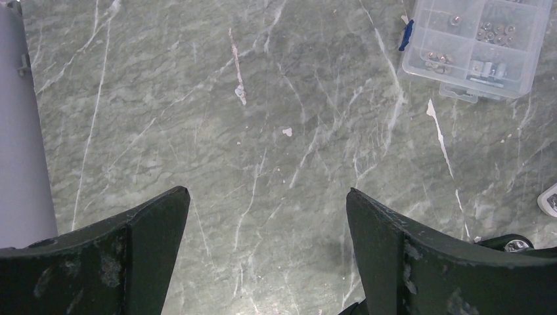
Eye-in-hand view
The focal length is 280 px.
Q1. Which has the larger distance to the camera, pixel (x=113, y=226) or pixel (x=443, y=144)?
A1. Pixel (x=443, y=144)

Q2. Which sits closer to the camera, pixel (x=379, y=285) or pixel (x=433, y=256), in this frame?
A2. Pixel (x=433, y=256)

Q3. Camera-to-pixel (x=364, y=56) range?
A3. About 357 mm

Q4. What distance is there between pixel (x=443, y=144) and pixel (x=364, y=56)?
A4. About 146 mm

Q5. camera to pixel (x=453, y=113) distance pls
A5. About 345 mm

Q6. Between pixel (x=113, y=226) and pixel (x=379, y=285), what's the distance?
A6. About 92 mm

